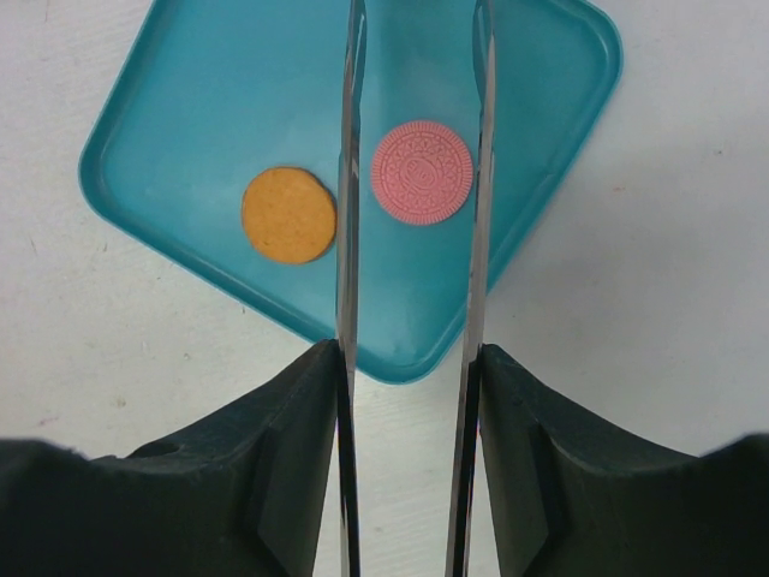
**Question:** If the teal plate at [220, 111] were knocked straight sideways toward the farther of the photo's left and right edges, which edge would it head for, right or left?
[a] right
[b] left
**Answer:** a

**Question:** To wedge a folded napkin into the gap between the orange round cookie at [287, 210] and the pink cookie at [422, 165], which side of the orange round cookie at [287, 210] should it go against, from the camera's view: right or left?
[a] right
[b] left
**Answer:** a

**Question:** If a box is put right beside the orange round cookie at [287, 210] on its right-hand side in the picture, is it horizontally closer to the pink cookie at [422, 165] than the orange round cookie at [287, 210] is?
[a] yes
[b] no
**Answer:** a

